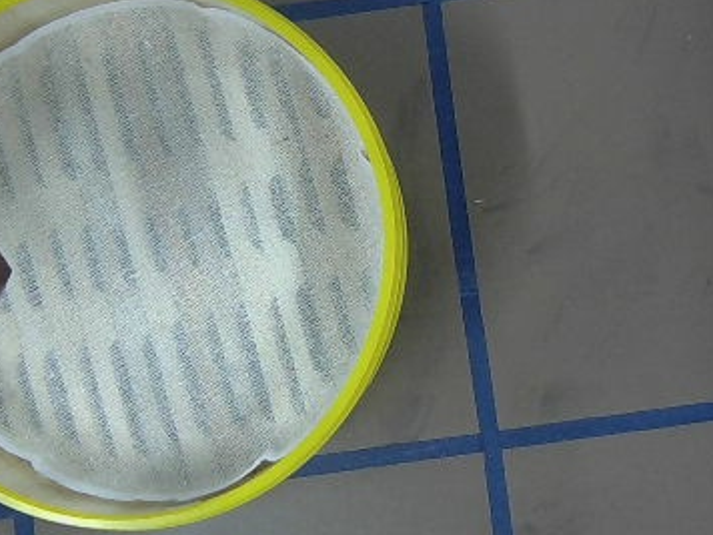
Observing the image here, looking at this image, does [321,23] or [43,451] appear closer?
[43,451]

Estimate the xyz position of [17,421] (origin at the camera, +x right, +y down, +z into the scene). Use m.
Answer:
(-0.145, 0.066, 0.413)

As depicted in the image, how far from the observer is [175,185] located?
15.98 inches

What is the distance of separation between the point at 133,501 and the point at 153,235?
0.11 meters

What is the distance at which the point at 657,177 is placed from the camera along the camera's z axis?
1.550ft

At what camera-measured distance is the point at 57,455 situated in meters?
0.41

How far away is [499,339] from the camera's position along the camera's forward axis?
475 millimetres

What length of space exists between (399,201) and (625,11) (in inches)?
6.71

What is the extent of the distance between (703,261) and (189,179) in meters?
0.26

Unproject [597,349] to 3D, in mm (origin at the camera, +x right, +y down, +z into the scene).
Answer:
(125, 43, 470)

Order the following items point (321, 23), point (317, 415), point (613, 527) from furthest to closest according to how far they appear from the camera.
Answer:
point (321, 23) → point (613, 527) → point (317, 415)

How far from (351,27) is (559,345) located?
20.1 cm

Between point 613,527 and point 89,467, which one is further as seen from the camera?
point 613,527

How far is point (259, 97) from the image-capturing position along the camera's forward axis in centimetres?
39.7

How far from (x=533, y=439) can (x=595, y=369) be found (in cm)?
4.8

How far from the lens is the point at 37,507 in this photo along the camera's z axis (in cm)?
37.5

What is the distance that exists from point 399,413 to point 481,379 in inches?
1.81

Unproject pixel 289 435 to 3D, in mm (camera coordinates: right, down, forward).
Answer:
(-28, 71, 396)

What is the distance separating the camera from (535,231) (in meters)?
0.48

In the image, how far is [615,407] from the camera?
1.533 feet

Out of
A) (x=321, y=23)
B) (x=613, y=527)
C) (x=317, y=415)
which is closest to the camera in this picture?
(x=317, y=415)

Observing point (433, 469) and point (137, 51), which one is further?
point (433, 469)

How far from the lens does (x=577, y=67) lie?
18.92 inches
